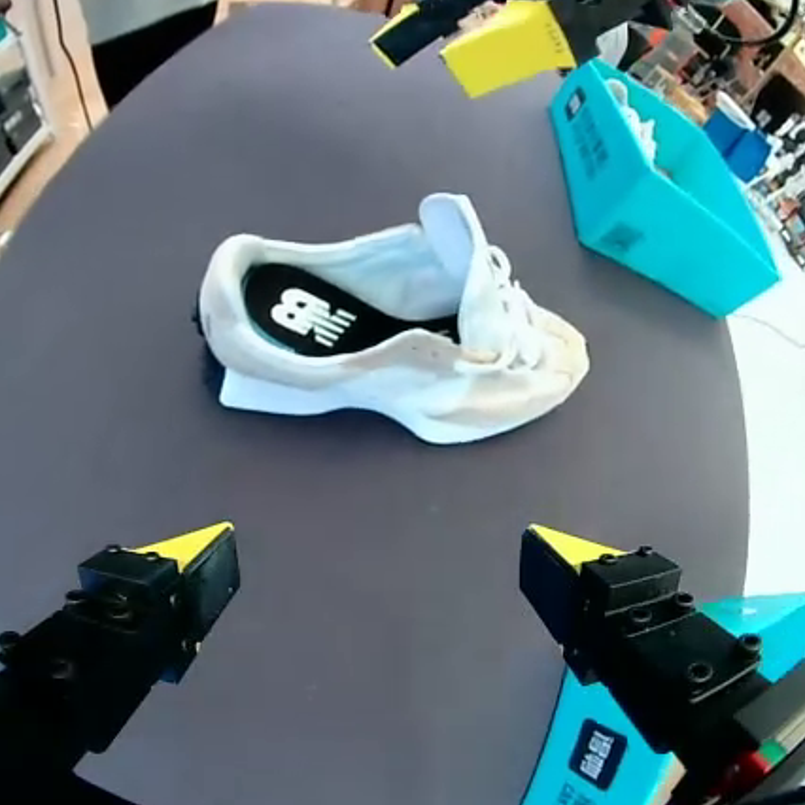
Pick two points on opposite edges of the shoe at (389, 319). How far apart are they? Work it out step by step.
Real size ≈ 13.5 cm
Endpoints: (372, 234), (412, 431)
Size in the image = √((412 − 372)² + (431 − 234)²) = 201 px
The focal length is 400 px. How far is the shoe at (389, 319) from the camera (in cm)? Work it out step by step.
Depth = focal length × real size ÷ size in the image = 400 × 13.5 ÷ 201 = 26.9 cm
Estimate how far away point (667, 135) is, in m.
0.488
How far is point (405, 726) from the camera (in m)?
0.220
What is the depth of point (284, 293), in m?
0.226
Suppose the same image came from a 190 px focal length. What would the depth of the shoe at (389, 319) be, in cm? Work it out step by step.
Depth = focal length × real size ÷ size in the image = 190 × 13.5 ÷ 201 = 12.8 cm
